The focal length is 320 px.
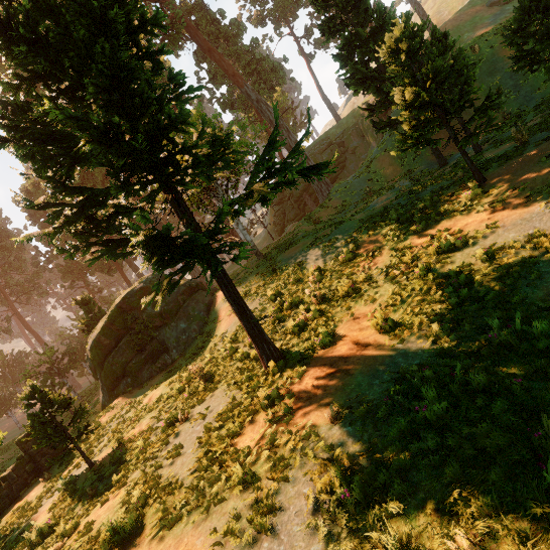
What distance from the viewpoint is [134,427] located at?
40.8ft

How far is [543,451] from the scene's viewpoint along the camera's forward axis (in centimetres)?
389

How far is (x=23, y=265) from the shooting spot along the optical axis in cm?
4250

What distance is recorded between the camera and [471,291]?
786 cm

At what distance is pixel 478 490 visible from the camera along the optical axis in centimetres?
386

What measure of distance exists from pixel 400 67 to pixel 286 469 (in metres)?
12.7

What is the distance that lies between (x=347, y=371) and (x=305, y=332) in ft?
10.7

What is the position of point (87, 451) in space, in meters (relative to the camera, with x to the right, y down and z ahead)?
(-7.92, 7.43, 13.70)

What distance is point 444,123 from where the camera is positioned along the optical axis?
11.3 m

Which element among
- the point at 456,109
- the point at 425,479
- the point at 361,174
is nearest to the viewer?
the point at 425,479

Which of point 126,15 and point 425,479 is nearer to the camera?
point 425,479

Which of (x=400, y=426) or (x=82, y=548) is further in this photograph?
(x=82, y=548)

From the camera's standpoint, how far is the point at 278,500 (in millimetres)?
5015

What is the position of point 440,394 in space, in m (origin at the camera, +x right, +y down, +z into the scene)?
(2.81, 2.02, 5.56)

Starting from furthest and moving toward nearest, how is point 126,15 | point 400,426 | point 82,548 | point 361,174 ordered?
point 361,174 > point 126,15 > point 82,548 > point 400,426

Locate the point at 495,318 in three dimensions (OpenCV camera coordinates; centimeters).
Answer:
(453, 89, 671)

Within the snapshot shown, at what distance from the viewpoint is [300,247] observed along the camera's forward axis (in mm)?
18089

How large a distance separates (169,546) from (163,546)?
151mm

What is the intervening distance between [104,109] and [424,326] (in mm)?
8338

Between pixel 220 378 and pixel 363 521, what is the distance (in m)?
7.61

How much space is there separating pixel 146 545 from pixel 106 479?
5.25m

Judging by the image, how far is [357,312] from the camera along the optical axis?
10146mm

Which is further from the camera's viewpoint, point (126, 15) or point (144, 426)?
point (144, 426)
